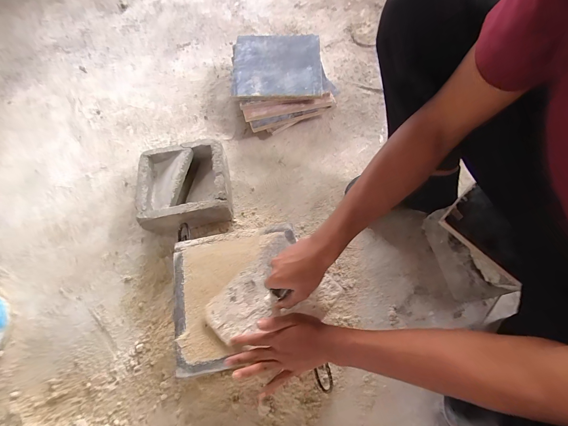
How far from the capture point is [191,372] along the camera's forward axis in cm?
45.1

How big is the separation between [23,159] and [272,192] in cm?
67.0

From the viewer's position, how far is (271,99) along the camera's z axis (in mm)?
734

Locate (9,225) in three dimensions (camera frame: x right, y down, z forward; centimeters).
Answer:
(-68.1, 3.1, 67.4)

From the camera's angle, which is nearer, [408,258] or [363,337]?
[363,337]

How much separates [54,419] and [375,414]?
63.5 cm

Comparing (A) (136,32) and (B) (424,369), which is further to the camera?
(A) (136,32)

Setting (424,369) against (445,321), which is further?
(445,321)

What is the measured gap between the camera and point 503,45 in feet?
0.846

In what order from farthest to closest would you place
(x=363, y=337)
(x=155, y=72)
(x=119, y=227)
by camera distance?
(x=155, y=72)
(x=119, y=227)
(x=363, y=337)

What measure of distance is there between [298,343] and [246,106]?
60.0 cm

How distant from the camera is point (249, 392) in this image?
21.31 inches

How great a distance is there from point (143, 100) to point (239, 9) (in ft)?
1.840

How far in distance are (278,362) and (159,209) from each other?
1.300 feet

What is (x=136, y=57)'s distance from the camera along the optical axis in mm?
917

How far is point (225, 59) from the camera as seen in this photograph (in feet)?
3.080

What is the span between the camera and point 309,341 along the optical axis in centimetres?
41.7

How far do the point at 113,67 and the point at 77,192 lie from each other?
462 millimetres

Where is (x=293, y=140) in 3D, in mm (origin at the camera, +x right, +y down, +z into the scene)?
(27, -212, 793)

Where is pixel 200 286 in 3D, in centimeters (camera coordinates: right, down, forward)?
(-15.5, 13.6, 50.4)

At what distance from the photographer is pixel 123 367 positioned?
1.856 feet

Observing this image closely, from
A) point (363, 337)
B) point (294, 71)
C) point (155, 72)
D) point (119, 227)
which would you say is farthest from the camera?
point (155, 72)

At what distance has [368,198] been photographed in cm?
39.5
